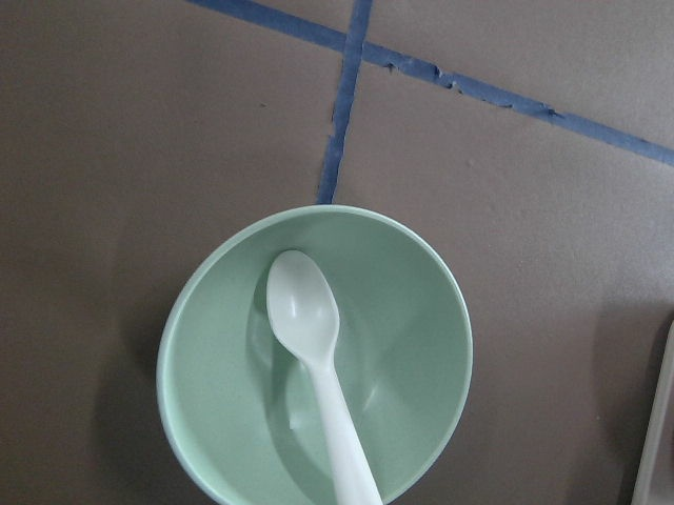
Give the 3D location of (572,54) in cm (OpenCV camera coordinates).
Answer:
(14.0, -11.9, 29.0)

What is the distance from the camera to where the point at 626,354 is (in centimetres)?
32.0

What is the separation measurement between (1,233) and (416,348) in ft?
0.63

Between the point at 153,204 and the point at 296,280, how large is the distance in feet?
0.25

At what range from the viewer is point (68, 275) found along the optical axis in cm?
21.8

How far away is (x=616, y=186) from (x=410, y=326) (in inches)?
6.89

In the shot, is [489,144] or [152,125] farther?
[489,144]

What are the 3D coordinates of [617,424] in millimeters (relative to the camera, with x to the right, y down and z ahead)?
(186, 113, 322)

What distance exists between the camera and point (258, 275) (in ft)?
0.76

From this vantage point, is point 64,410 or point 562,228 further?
point 562,228

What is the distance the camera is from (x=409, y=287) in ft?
0.75

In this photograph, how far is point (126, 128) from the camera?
0.22 m

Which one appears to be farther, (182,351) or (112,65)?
(112,65)

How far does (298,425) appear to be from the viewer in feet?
0.80

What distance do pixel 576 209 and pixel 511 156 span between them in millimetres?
57

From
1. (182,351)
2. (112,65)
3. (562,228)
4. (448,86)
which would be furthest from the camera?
(562,228)

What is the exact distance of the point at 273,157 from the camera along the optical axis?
24.2 centimetres

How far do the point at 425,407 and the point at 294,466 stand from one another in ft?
0.22

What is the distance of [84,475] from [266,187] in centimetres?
15.9

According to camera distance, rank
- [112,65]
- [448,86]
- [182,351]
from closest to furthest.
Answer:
[182,351] → [112,65] → [448,86]

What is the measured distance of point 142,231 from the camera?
0.743 feet

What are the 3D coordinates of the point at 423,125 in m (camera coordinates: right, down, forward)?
(0.047, -0.070, 0.265)

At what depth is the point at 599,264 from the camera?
30.8 centimetres
